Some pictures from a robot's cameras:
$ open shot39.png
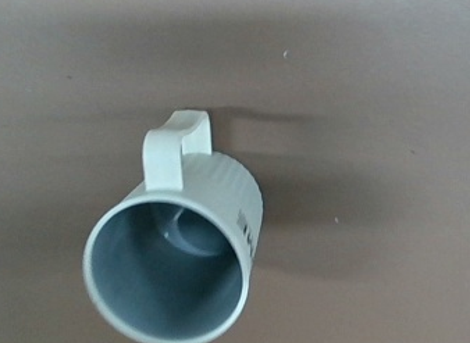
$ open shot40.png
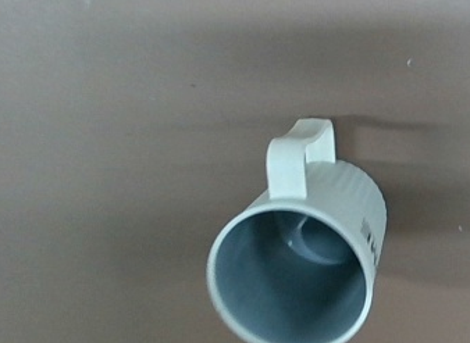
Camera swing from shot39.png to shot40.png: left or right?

left

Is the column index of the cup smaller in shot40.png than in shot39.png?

no

